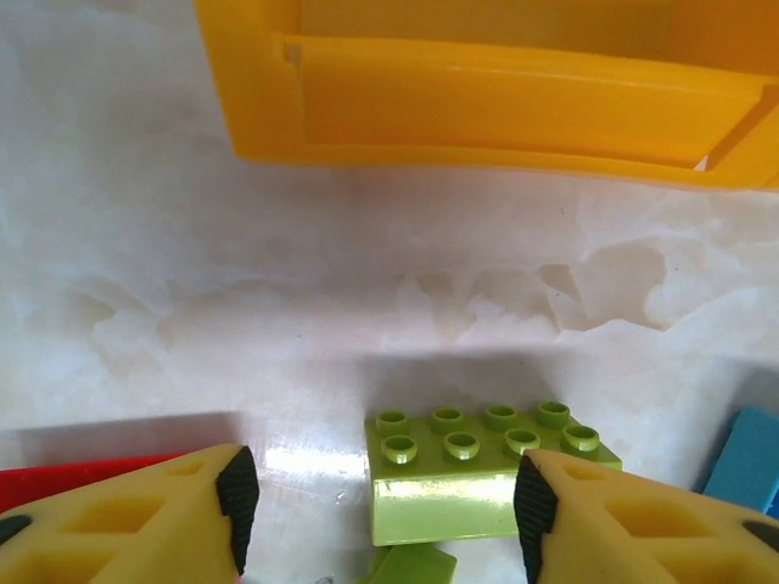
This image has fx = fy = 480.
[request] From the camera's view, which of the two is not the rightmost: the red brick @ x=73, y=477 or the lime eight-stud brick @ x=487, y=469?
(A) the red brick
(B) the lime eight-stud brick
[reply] A
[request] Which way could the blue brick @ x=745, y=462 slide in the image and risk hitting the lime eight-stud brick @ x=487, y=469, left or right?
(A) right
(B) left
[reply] B
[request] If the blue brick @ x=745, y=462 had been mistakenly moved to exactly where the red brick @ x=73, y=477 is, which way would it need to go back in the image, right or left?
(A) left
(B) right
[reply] B
